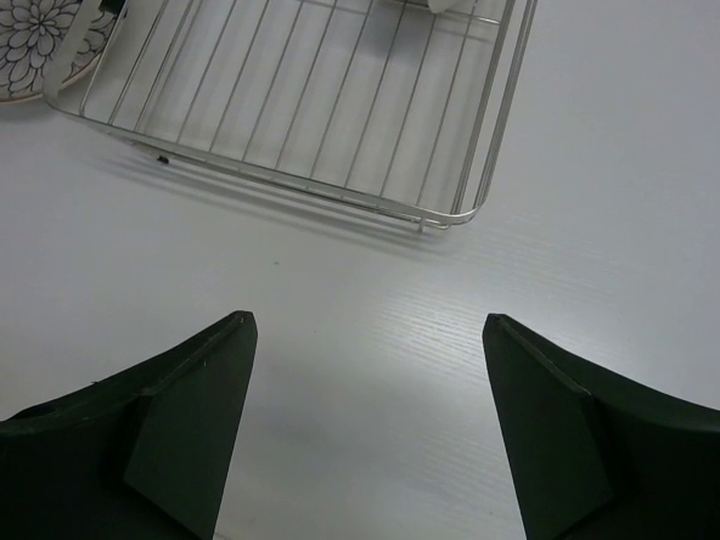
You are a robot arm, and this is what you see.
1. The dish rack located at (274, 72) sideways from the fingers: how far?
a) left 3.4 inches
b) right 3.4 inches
a
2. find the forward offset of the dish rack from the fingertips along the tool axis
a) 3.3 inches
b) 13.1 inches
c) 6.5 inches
b
